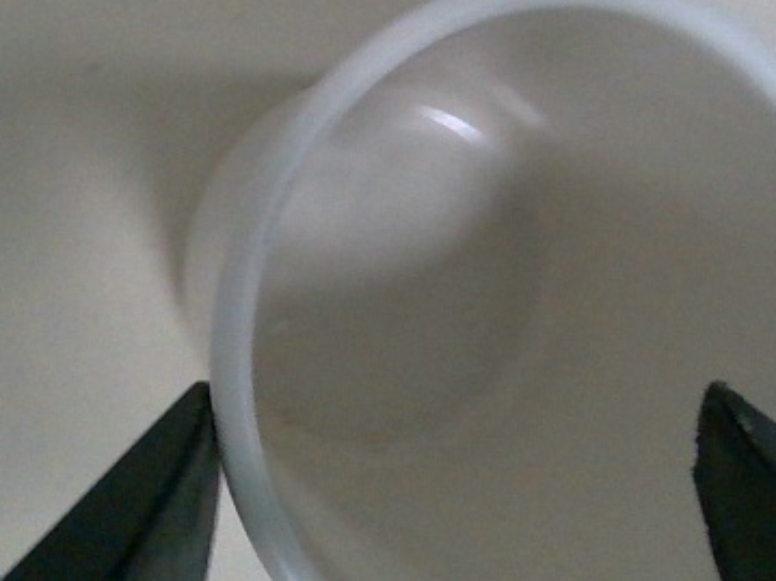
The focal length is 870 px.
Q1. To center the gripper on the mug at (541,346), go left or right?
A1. Right

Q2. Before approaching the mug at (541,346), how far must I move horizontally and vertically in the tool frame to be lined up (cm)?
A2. 2.9 cm right; 4.9 cm down

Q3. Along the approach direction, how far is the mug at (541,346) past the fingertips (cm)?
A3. 6.8 cm

